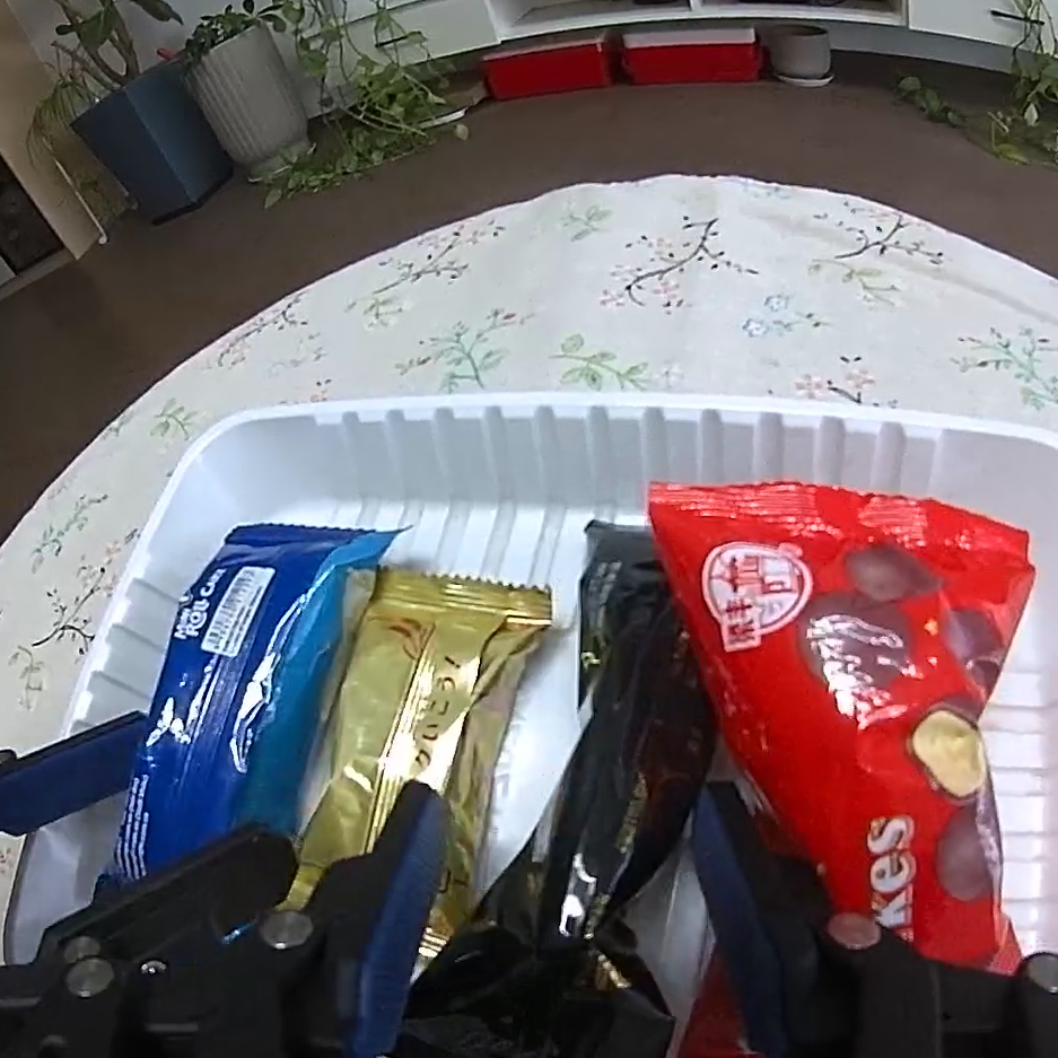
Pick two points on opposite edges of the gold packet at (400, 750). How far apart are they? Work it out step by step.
True size ≈ 3.9 cm
Opposite edges: (329, 731), (491, 776)
Size in the image = √((491 - 329)² + (776 - 731)²) = 168 px
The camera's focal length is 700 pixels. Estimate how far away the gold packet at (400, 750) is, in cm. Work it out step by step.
Depth = focal length × true size / size in the image = 700 × 3.9 / 168 = 16.2 cm
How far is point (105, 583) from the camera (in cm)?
22.5
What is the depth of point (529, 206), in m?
0.265
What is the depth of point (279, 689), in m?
0.147
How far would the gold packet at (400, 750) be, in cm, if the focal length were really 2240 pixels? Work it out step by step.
Depth = focal length × true size / size in the image = 2240 × 3.9 / 168 = 52.0 cm
